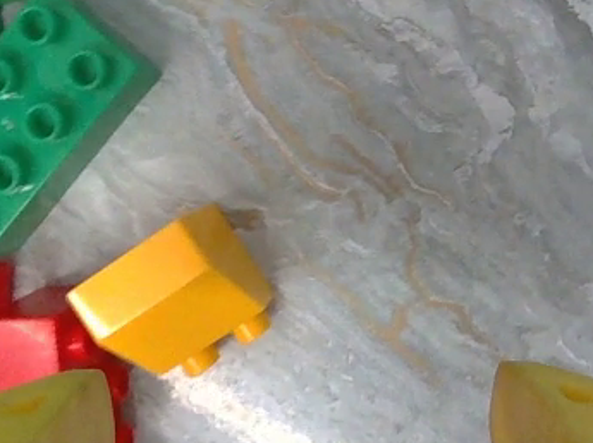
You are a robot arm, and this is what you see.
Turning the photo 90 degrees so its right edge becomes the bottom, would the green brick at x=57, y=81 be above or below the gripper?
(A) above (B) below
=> A
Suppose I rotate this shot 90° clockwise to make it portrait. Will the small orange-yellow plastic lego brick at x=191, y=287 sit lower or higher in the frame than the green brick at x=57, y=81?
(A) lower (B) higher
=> A
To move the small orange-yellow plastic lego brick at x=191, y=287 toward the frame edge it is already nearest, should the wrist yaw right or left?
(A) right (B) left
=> A
